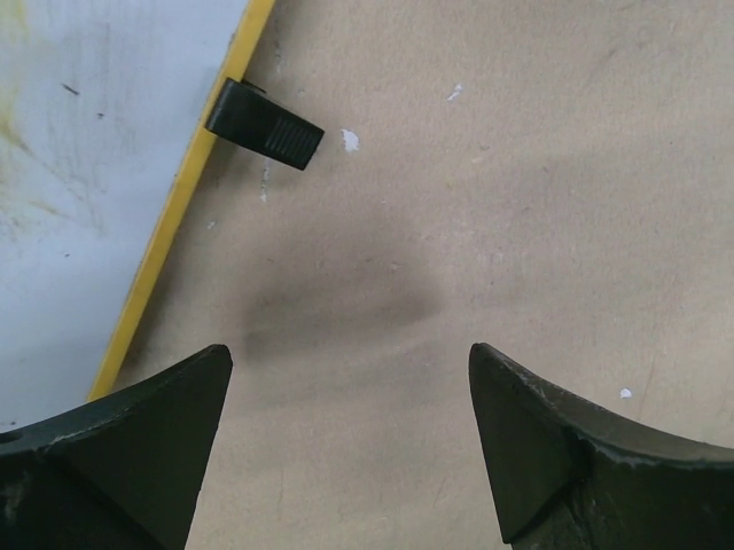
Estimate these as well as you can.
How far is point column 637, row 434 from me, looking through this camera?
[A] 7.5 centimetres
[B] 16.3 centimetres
[A] 7.5 centimetres
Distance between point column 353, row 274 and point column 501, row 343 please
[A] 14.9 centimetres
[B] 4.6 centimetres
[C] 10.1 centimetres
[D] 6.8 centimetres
[D] 6.8 centimetres
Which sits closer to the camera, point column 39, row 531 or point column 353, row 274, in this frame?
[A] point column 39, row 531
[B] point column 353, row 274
[A] point column 39, row 531
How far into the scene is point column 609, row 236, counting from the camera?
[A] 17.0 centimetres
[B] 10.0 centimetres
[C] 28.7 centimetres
[A] 17.0 centimetres
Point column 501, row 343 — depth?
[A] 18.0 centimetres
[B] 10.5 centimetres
[A] 18.0 centimetres
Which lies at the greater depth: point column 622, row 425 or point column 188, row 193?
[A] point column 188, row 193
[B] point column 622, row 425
[A] point column 188, row 193
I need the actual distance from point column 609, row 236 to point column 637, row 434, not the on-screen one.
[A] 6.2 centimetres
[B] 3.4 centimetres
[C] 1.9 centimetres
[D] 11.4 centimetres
[D] 11.4 centimetres
